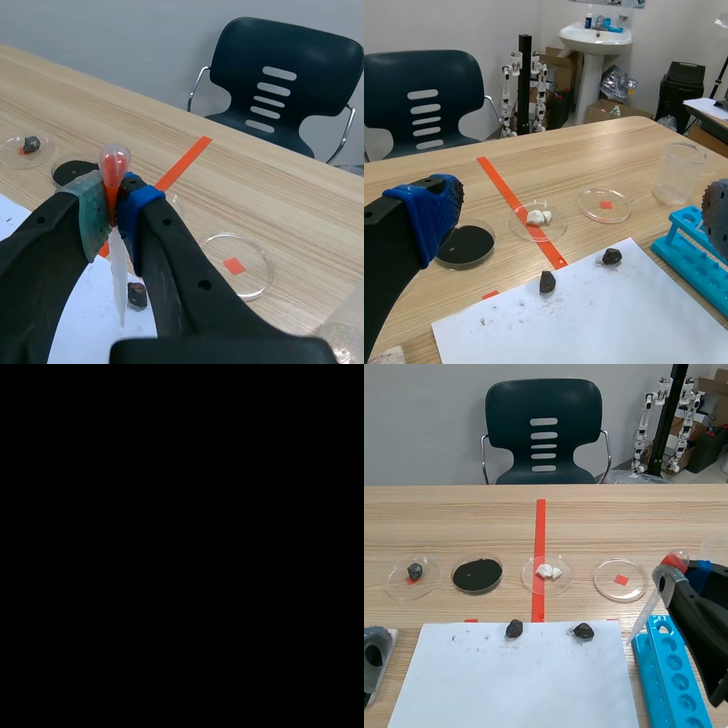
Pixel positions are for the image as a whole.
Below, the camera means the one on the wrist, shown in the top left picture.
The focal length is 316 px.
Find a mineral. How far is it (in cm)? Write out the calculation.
Pixel: (136, 294)
Opposite edges: (137, 283), (137, 309)
Apparent size = 309 - 283 = 26 px
Real size: about 2.7 cm
Depth = focal length * real size / apparent size = 316 * 2.7 / 26 = 32.8 cm
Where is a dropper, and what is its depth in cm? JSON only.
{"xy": [120, 285], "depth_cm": 14.7}
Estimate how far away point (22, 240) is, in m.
0.075
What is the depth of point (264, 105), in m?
1.152
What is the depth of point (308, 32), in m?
0.956
